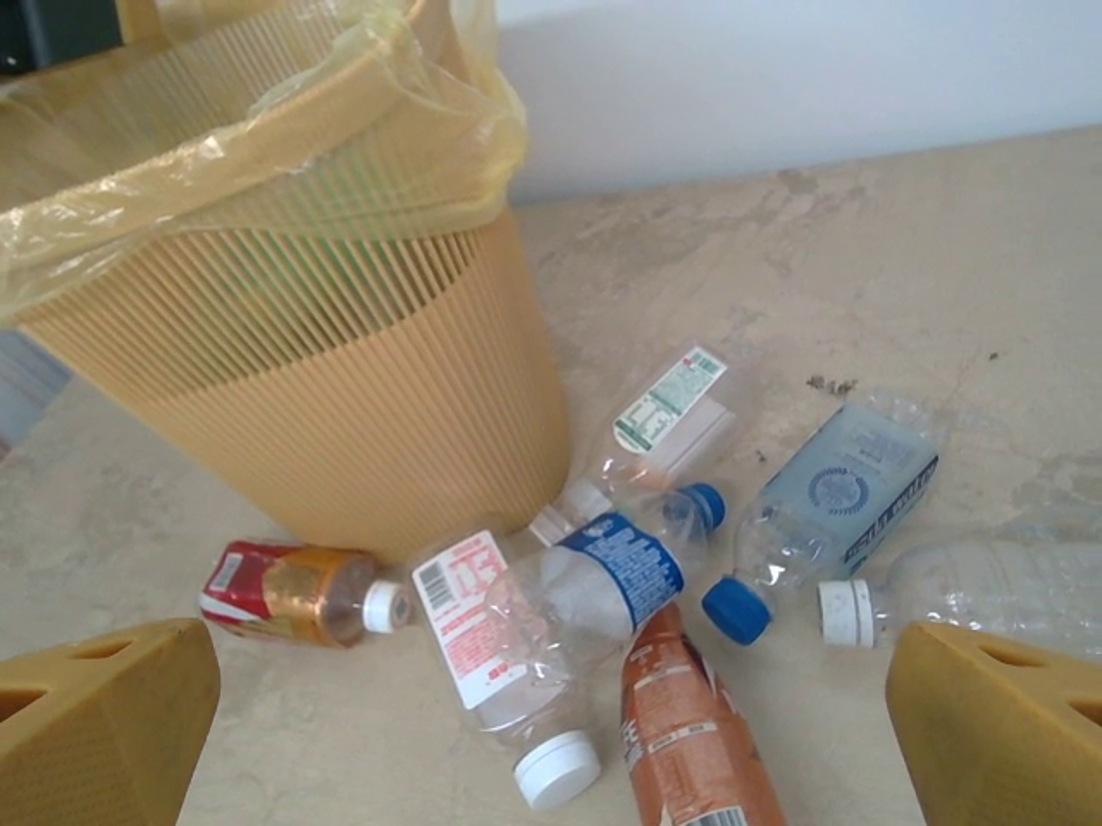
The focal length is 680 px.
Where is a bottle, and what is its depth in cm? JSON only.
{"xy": [698, 773], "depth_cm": 27.9}
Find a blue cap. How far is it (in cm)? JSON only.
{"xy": [736, 610], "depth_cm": 33.6}
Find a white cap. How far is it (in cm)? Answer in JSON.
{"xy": [560, 770], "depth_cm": 31.2}
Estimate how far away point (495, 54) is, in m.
0.307
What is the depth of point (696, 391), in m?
0.403
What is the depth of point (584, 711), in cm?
36.7
